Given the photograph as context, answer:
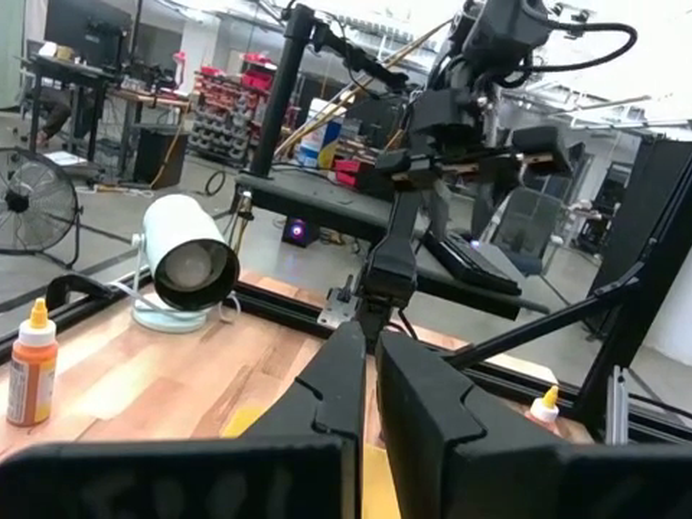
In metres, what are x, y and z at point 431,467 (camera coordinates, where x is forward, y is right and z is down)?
(0.067, 0.012, 0.030)

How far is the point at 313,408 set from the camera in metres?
0.065

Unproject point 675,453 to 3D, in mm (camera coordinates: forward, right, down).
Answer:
(36, 25, 15)

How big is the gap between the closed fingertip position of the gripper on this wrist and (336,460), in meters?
0.076

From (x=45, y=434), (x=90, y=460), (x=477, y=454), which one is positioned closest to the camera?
(x=90, y=460)

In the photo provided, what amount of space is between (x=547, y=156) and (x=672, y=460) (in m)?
0.453

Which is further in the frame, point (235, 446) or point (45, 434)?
point (45, 434)

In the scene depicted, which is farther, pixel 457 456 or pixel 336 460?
pixel 457 456

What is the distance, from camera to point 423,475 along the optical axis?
0.071 m

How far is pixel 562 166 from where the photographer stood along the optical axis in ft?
1.476

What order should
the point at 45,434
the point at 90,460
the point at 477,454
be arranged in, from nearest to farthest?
the point at 90,460 < the point at 477,454 < the point at 45,434

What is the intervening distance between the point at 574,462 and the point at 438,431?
29 millimetres

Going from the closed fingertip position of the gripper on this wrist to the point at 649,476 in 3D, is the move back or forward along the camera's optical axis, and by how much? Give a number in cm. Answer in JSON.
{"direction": "back", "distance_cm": 7.3}

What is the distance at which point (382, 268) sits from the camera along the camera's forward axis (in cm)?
65.1

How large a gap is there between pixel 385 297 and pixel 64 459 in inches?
25.77

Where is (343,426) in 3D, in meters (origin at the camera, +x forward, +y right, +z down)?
(0.060, 0.000, 0.022)

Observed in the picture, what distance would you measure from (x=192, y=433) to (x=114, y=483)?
0.500 meters

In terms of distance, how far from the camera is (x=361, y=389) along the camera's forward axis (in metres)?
0.073

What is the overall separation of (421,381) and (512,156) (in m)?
0.417

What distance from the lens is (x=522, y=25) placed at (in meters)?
0.463

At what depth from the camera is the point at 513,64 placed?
0.468 metres

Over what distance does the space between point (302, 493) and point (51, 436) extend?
0.495 metres

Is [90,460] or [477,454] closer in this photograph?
[90,460]

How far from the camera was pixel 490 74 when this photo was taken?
0.471 meters

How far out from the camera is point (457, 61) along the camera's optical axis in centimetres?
49.1

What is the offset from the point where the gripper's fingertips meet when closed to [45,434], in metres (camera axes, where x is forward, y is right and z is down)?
(0.311, -0.286, 0.143)
